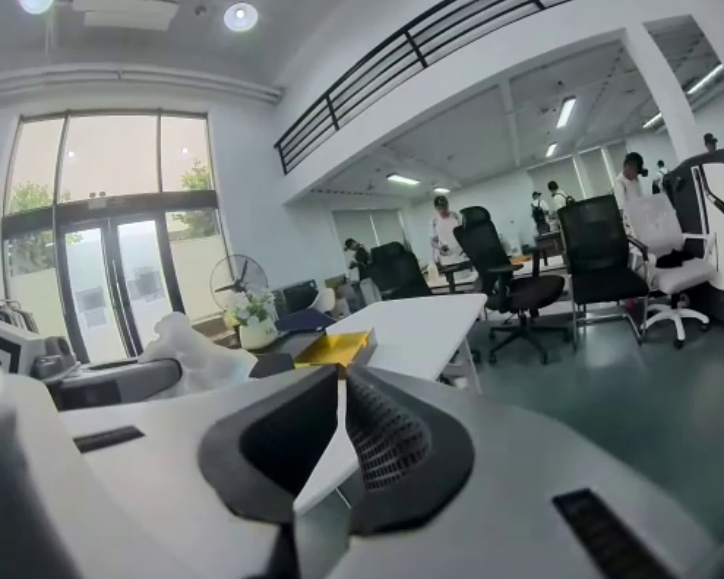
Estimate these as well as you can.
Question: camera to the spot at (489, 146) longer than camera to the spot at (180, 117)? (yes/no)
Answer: yes

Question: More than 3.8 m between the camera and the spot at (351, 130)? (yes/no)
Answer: no

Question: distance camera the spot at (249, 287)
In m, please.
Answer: 2.66 m

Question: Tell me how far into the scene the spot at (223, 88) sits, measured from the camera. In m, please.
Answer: 2.60 m

